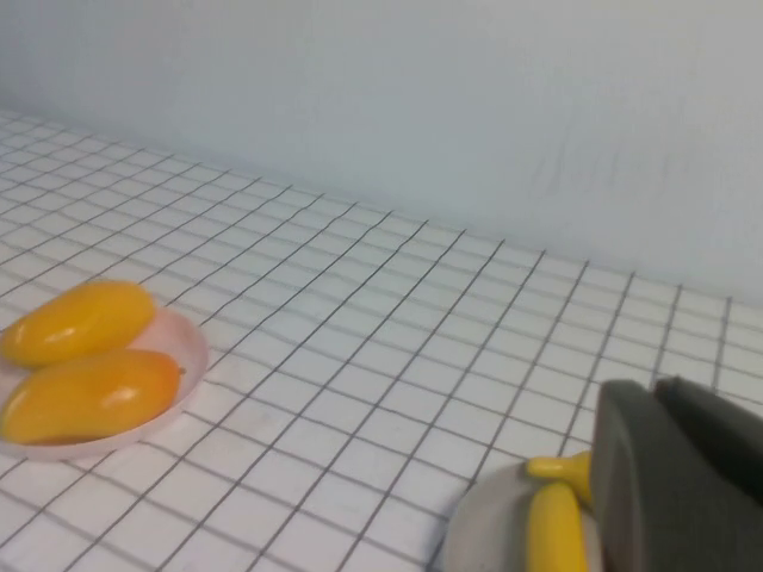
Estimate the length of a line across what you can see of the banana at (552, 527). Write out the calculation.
Actual size ≈ 3.2 cm
Endpoints: (528, 527), (582, 527)
Size in pixels = 582 − 528 = 54 px
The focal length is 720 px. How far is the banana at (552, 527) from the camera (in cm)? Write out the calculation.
Distance = focal length × actual size / size in pixels = 720 × 3.2 / 54 = 42.7 cm
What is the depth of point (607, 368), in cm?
64.6
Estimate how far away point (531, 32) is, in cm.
70.4
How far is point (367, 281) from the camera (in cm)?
76.2
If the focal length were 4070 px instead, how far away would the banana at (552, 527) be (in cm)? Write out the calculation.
Distance = focal length × actual size / size in pixels = 4070 × 3.2 / 54 = 241.2 cm
